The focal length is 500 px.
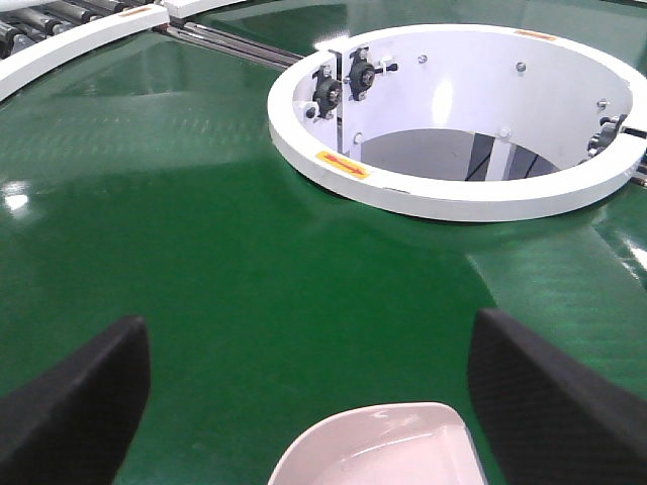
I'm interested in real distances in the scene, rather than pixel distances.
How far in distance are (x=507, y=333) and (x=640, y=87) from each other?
33.58 inches

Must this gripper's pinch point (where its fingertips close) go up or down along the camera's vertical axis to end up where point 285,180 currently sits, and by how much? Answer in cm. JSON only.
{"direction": "up", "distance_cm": 8.5}

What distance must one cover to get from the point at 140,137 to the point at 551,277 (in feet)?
2.01

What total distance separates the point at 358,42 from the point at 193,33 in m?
0.42

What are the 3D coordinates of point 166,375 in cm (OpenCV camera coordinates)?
(-12.8, 13.9, 45.1)

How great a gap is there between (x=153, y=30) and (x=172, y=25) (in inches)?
2.01

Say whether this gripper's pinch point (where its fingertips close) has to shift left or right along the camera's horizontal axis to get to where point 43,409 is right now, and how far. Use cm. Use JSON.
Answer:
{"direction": "left", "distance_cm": 4.0}

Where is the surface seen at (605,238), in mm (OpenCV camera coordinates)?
(331, 21, 563)

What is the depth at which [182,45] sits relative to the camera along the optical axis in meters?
1.11

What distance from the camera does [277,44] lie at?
43.74 inches

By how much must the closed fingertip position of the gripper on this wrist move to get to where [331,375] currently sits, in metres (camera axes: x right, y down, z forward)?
(0.019, 0.107, 0.323)

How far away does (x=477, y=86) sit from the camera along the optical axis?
1059mm

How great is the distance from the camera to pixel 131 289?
53.4cm

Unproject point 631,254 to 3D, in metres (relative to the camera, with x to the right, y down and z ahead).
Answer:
(0.347, 0.036, 0.542)

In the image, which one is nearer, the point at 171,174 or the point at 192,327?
the point at 192,327

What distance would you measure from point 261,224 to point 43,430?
0.54 metres

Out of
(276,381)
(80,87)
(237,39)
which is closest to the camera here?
(276,381)

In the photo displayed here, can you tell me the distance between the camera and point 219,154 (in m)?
0.74

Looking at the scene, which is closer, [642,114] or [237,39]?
[642,114]

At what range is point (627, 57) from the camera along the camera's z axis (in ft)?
3.24

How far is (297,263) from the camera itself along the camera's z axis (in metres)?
0.56

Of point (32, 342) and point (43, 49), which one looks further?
point (43, 49)

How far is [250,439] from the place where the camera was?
402 mm

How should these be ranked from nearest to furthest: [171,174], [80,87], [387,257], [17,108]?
1. [387,257]
2. [171,174]
3. [17,108]
4. [80,87]

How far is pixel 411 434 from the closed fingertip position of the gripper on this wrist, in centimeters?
31.2

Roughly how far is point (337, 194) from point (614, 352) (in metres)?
0.34

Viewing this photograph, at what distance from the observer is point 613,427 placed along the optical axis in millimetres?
71
